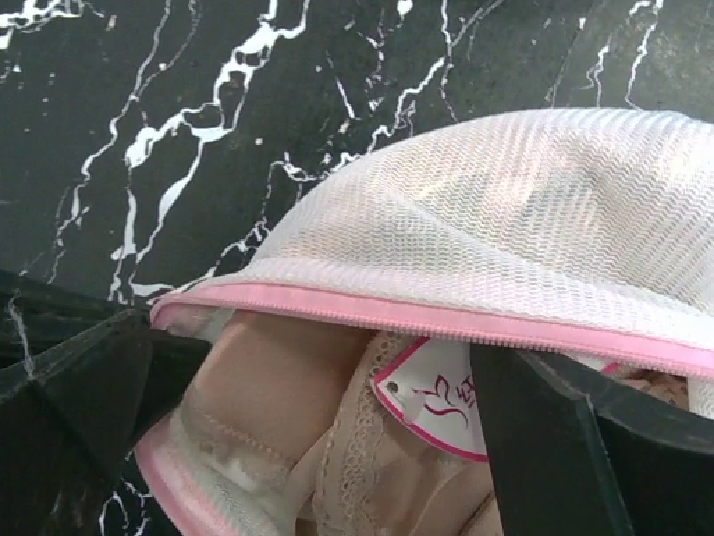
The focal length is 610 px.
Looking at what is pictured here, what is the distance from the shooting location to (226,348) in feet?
0.507

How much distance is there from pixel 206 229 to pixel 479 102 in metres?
0.125

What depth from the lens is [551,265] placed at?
0.128m

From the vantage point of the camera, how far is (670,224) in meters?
0.123

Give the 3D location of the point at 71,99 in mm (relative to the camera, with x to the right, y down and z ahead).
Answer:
(-136, -80, 280)

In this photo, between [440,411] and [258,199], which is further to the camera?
[258,199]

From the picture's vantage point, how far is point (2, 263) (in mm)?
285

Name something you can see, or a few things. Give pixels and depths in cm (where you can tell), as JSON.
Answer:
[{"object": "beige lace bra", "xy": [290, 389]}, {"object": "bag", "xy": [582, 222], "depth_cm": 12.8}]

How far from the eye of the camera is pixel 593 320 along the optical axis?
0.111 m

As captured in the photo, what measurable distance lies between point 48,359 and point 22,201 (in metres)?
0.214

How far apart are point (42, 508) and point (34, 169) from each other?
235 mm

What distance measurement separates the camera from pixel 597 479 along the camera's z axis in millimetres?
80

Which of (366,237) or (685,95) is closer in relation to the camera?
(366,237)

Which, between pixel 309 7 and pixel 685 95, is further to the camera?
pixel 309 7

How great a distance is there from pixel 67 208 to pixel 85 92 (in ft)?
0.182

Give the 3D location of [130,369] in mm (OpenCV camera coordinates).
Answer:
(-50, 22, 132)

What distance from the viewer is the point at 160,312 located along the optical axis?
16.0 cm

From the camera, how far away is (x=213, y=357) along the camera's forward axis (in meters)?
0.156
